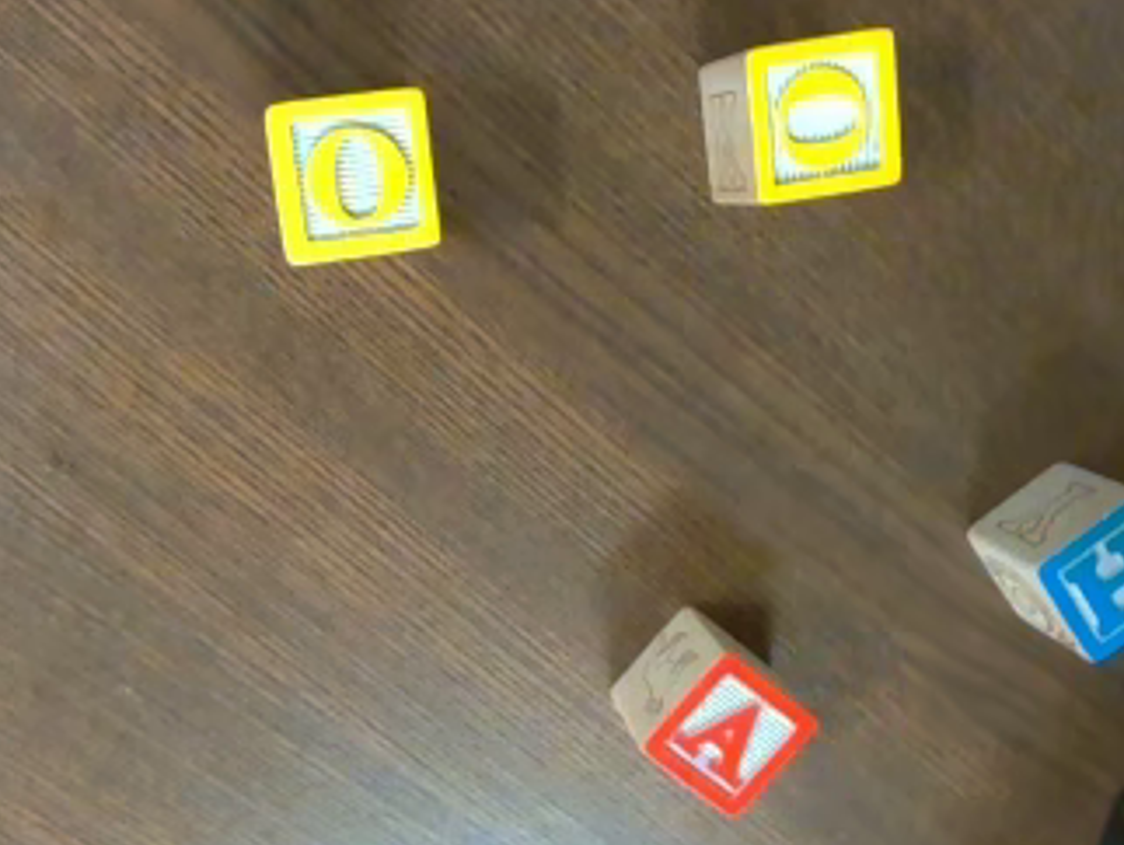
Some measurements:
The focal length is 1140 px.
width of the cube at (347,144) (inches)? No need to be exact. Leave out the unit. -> 1
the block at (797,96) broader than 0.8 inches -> Yes
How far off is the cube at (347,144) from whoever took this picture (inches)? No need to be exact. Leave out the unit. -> 8
